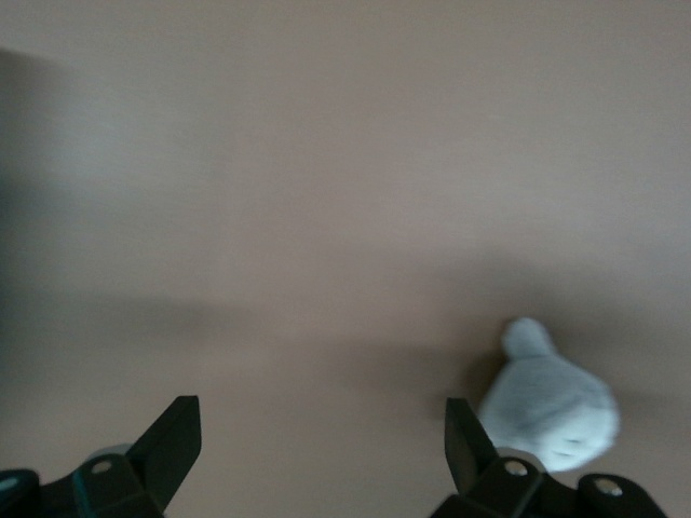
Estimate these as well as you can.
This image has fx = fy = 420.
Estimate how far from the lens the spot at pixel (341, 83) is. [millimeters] 286 mm from the camera.
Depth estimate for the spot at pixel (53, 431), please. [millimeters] Roughly 295 mm from the viewpoint.
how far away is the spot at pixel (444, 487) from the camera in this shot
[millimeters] 339 mm.
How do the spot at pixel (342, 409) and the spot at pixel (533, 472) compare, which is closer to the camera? The spot at pixel (533, 472), it seems.
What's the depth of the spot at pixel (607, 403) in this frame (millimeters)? Depth: 268 mm.
